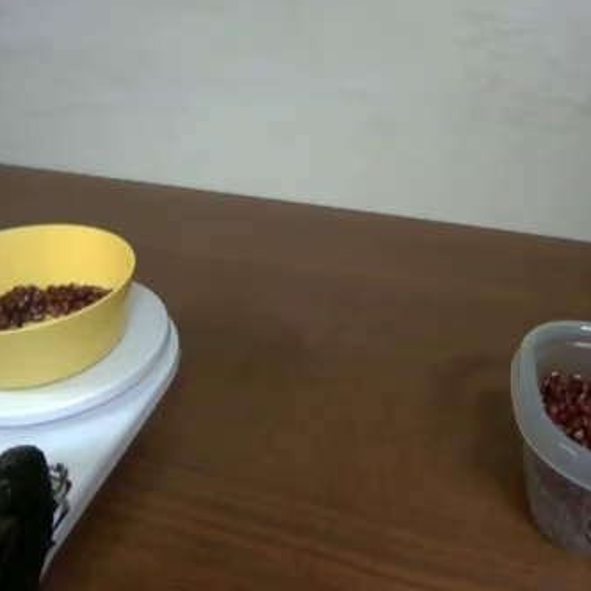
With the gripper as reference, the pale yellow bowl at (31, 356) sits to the left.
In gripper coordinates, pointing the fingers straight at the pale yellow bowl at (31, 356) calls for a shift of 15.4 cm left and 9.0 cm down.
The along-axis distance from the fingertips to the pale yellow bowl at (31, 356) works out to 17.3 cm.
